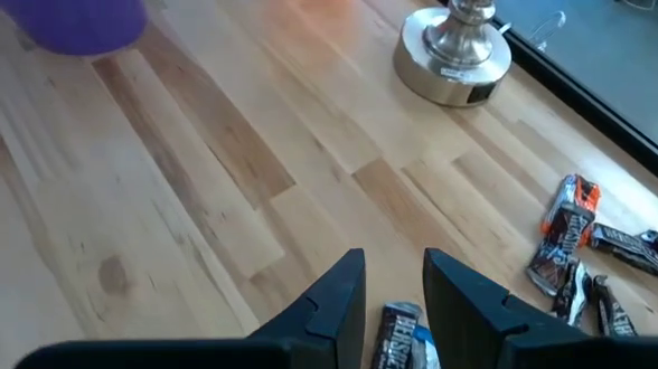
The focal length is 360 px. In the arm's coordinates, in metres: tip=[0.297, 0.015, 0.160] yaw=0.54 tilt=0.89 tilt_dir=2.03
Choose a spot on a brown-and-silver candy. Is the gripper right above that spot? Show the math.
Brown-and-silver candy: at (401, 349)
Going straight down, the gripper lands at: (356, 348)
Gap right in the picture ≈ 0.031 m
Gap up in the picture ≈ -0.001 m
Picture right, in the arm's axes = (cos(yaw), sin(yaw)) = (cos(0.54), sin(0.54)) = (0.858, 0.514)
Picture up, in the arm's axes = (-sin(yaw), cos(yaw)) = (-0.514, 0.858)
Move = gap right · picture right + gap up · picture up = 0.031 · (0.858, 0.514) + (-0.001) · (-0.514, 0.858) = (0.027, 0.015) m
Target = tip + move = (0.297, 0.015) + (0.027, 0.015) = (0.324, 0.030) m
Length of the move = √(0.027² + 0.015²) = 0.031 m
Lined up (within 0.02 m)? 0.031 ≥ 0.02, so no
